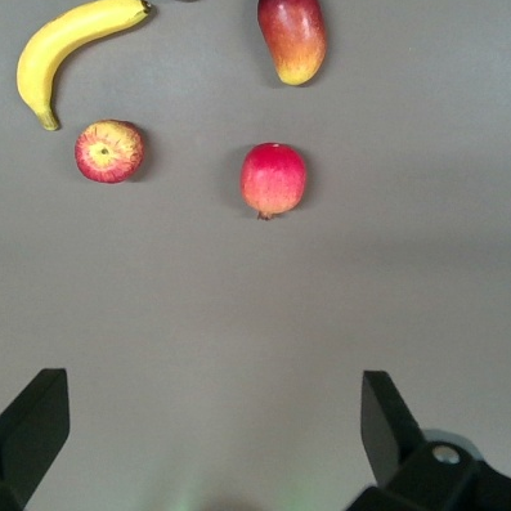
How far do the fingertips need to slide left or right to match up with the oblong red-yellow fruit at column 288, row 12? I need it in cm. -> Should be 5.3 cm right.
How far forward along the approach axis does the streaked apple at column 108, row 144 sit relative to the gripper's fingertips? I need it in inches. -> That'd be 15.4 in.
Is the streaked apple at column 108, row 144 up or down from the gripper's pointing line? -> Go up.
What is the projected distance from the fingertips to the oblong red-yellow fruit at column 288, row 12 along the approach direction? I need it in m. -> Around 0.365 m to go.
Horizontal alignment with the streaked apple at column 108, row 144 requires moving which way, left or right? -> Hmm, left.
